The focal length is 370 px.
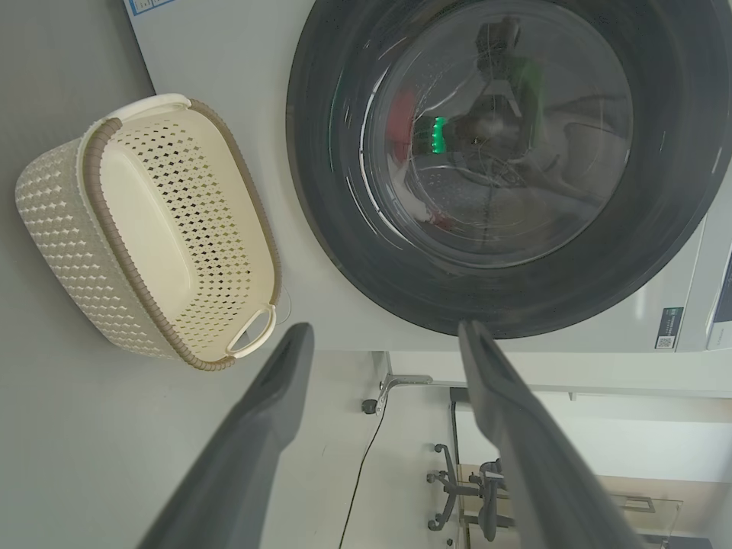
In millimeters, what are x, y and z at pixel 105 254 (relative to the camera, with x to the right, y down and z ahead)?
(-227, -18, 328)

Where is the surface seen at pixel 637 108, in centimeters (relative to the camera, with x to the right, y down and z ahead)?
(29.4, -18.1, 39.1)

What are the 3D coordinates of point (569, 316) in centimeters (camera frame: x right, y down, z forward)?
(25.2, 5.2, 44.8)

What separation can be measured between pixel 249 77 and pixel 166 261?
0.885 ft

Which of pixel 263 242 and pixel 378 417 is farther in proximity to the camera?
pixel 378 417

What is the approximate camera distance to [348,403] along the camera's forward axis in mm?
1169

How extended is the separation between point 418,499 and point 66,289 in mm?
2272

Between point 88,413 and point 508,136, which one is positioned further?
point 508,136

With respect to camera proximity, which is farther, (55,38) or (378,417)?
(378,417)

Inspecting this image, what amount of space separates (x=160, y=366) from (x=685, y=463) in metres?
4.49

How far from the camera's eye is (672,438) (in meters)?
3.09

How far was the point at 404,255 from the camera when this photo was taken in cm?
49.3

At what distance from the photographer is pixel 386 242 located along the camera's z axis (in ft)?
1.61

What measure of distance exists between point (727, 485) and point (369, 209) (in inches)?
187.90

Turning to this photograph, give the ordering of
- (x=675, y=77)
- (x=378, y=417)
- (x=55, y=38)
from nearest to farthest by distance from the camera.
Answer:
(x=675, y=77)
(x=55, y=38)
(x=378, y=417)

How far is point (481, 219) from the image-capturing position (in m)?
0.51

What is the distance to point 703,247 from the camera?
0.42m

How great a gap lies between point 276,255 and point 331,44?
11.14 inches

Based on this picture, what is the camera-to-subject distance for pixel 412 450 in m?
2.04

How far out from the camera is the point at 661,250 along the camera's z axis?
39.8cm

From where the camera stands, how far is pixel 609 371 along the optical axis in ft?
3.84

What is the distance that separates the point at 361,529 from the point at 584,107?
133.1 centimetres

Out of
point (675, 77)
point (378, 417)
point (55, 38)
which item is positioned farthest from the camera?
point (378, 417)
